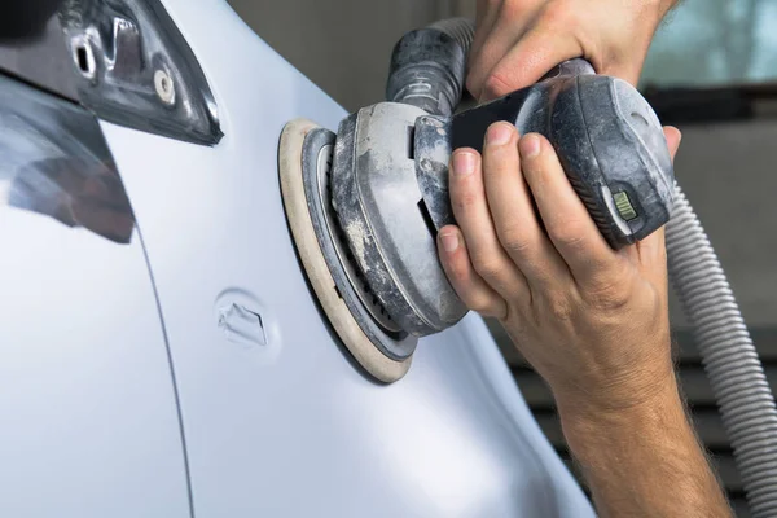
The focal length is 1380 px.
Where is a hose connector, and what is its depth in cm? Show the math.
Location: (431, 66)
Endpoints: (408, 102), (460, 18)
Apparent size = √((460 - 408)² + (102 - 18)²) = 99 px
True size ≈ 6.4 cm
Distance = focal length · true size / apparent size = 1380 · 6.4 / 99 = 89.2 cm
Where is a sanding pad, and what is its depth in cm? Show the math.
Location: (325, 262)
Endpoints: (284, 130), (385, 381)
Apparent size = √((385 - 284)² + (381 - 130)²) = 271 px
True size ≈ 14.9 cm
Distance = focal length · true size / apparent size = 1380 · 14.9 / 271 = 75.9 cm
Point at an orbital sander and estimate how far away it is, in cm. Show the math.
Location: (408, 198)
Endpoints: (299, 253), (645, 101)
Apparent size = √((645 - 299)² + (253 - 101)²) = 378 px
True size ≈ 20.7 cm
Distance = focal length · true size / apparent size = 1380 · 20.7 / 378 = 75.6 cm
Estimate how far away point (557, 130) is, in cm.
72.9
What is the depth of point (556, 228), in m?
0.740
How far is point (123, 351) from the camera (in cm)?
59.6
